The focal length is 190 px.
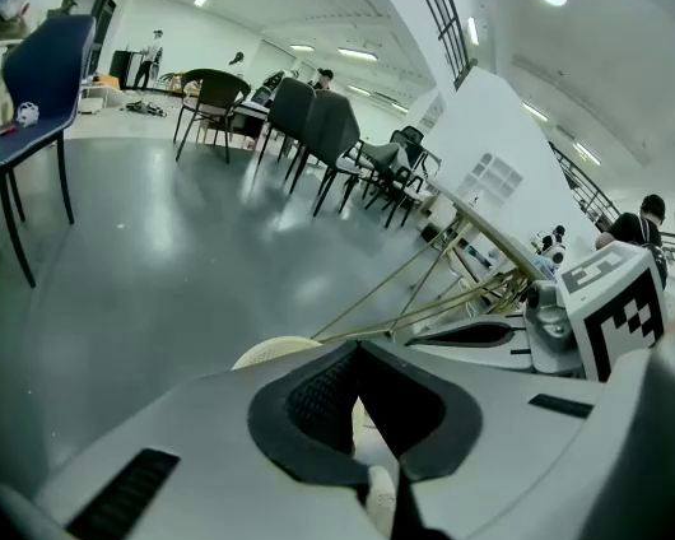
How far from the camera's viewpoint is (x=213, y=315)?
2.120ft

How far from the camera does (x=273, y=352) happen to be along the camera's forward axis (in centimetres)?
42.9

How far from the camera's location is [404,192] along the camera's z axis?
187.2 cm

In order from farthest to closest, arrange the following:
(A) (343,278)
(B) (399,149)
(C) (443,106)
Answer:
(C) (443,106)
(B) (399,149)
(A) (343,278)

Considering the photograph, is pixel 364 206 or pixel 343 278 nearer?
pixel 343 278

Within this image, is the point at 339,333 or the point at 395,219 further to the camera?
the point at 395,219

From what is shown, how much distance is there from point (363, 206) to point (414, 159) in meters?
1.38

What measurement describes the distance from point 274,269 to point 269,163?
60.73 inches

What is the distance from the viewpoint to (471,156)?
3228mm

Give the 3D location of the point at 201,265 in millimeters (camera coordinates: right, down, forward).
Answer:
(-578, -8, 750)

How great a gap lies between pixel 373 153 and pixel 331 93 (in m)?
1.00

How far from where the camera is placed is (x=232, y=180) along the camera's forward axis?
4.294 feet

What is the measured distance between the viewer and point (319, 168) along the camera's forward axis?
261.2cm

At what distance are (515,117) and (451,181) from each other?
2.14 meters

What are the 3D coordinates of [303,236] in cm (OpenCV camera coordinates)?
(-22.3, -21.9, 124.9)

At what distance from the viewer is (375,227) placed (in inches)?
77.35

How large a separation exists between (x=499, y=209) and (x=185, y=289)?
4893mm

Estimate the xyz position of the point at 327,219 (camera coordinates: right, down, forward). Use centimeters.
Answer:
(-8.3, -41.8, 157.8)

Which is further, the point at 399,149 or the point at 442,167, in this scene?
the point at 442,167

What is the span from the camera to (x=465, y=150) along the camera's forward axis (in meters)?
3.29

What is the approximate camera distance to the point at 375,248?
1.60 m

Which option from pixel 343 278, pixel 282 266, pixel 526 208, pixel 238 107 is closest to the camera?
pixel 282 266

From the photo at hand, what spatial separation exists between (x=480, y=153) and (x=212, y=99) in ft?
15.60
